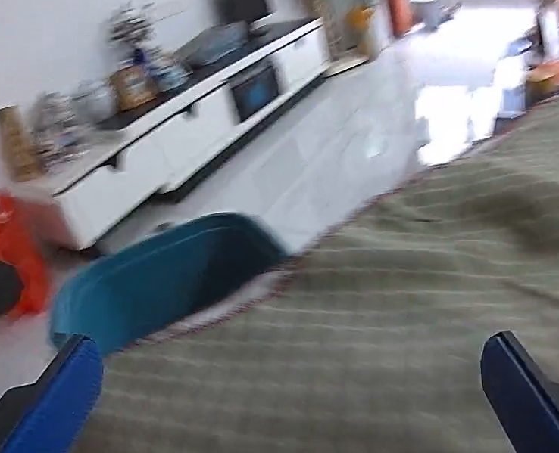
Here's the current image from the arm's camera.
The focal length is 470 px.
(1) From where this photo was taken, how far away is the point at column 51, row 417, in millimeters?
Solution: 81 millimeters
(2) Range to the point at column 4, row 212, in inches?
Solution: 58.2 inches
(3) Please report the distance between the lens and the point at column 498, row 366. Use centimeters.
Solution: 9.4 centimeters
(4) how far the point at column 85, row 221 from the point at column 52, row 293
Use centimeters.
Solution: 30.2 centimeters
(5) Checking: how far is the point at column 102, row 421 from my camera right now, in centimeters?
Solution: 18.6 centimeters
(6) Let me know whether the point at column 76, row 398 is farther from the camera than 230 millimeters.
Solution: no
